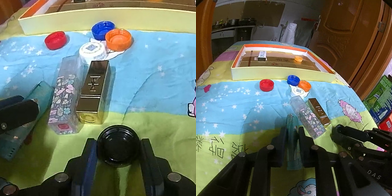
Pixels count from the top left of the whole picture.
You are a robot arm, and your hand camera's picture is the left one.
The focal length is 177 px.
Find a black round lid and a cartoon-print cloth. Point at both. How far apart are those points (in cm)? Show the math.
Black round lid: at (118, 145), depth ≈ 11.9 cm
Cartoon-print cloth: at (180, 62), depth ≈ 18.0 cm
Offset across the image ≈ 9.7 cm
Depth offset = 18.0 - 11.9 = 6.1 cm
Straight-line distance = √(offset across the image² + depth offset²) = √(9.7² + 6.1²) = 11.5 cm
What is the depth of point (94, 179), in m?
0.117
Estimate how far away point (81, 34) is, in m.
0.229
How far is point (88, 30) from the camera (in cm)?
23.8
